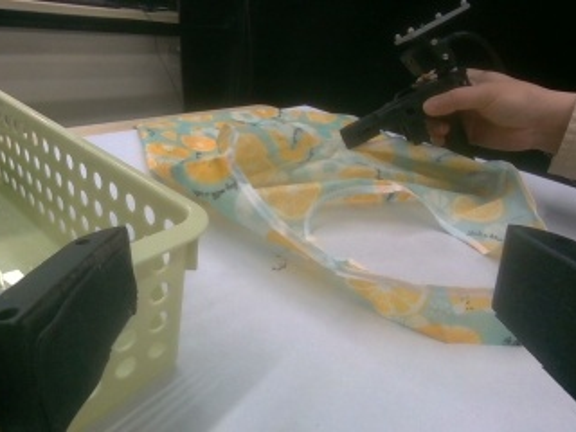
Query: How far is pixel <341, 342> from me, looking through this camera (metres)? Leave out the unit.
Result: 0.213
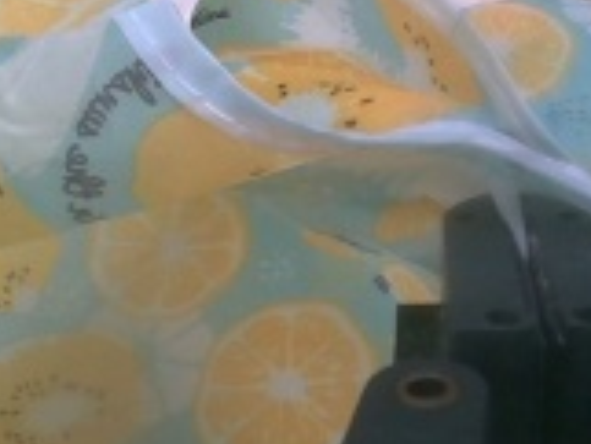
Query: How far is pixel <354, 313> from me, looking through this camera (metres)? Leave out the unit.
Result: 0.157
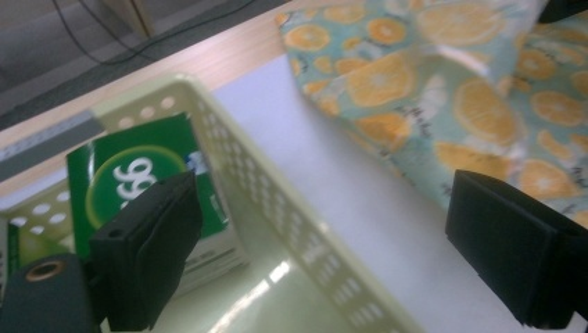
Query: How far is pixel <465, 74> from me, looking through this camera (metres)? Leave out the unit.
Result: 0.175
